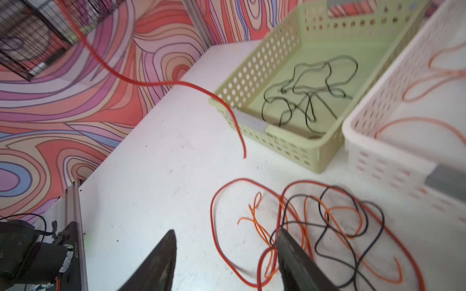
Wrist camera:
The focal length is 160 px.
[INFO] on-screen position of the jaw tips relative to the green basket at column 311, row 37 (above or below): below
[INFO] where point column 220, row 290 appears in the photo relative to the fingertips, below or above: below
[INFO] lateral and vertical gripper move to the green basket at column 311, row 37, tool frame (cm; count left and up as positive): (-20, 12)
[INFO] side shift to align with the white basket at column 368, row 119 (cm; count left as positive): -16
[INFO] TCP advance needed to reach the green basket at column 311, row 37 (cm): 37
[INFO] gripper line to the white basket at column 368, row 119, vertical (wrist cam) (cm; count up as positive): 3
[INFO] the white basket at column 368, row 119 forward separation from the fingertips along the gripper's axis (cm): 11
